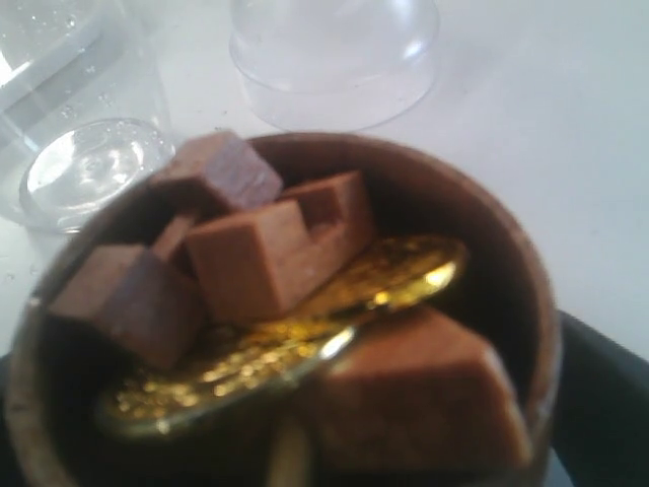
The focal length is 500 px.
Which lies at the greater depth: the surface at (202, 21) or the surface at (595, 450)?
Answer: The more distant is the surface at (202, 21).
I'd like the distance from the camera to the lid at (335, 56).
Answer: Maybe 188 millimetres.
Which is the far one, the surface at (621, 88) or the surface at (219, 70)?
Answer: That would be the surface at (219, 70).
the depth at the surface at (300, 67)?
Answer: It's 194 millimetres away.
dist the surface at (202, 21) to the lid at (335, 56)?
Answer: approx 122 millimetres
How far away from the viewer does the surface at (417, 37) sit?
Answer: 200 millimetres or so.
